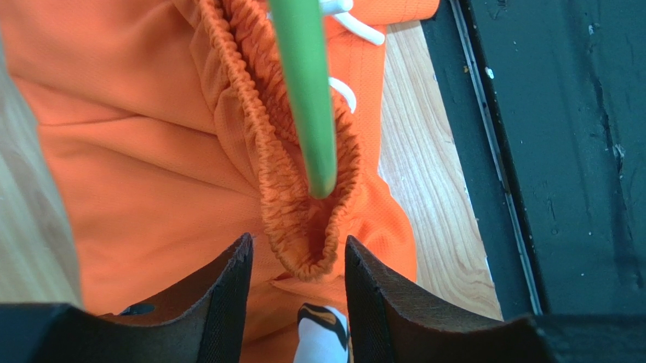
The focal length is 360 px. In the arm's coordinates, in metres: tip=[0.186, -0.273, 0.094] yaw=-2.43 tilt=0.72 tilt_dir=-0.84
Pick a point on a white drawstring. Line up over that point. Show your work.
White drawstring: pixel (367, 33)
Where the gripper would land: (298, 244)
Gap right in the picture ≈ 0.036 m
Gap up in the picture ≈ 0.103 m
Picture right, in the arm's axes = (cos(yaw), sin(yaw)) = (cos(-2.43), sin(-2.43)) = (-0.757, -0.653)
Picture up, in the arm's axes = (-sin(yaw), cos(yaw)) = (0.653, -0.757)
Move = gap right × picture right + gap up × picture up = 0.036 × (-0.757, -0.653) + 0.103 × (0.653, -0.757) = (0.040, -0.101) m
Target = tip + move = (0.186, -0.273) + (0.040, -0.101) = (0.226, -0.374) m
Distance to move = √(0.040² + (-0.101)²) = 0.109 m
Lined up already (within 0.02 m)? 0.109 ≥ 0.02, so no
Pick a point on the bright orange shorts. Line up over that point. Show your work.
Bright orange shorts: pixel (148, 77)
Where the gripper would land: (298, 244)
Gap right in the picture ≈ -0.082 m
Gap up in the picture ≈ 0.076 m
Picture right, in the arm's axes = (cos(yaw), sin(yaw)) = (cos(-2.43), sin(-2.43)) = (-0.757, -0.653)
Picture up, in the arm's axes = (-sin(yaw), cos(yaw)) = (0.653, -0.757)
Move = gap right × picture right + gap up × picture up = -0.082 × (-0.757, -0.653) + 0.076 × (0.653, -0.757) = (0.112, -0.004) m
Target = tip + move = (0.186, -0.273) + (0.112, -0.004) = (0.298, -0.277) m
Distance to move = √(0.112² + (-0.004)²) = 0.112 m
Lined up already (within 0.02 m)? 0.112 ≥ 0.02, so no
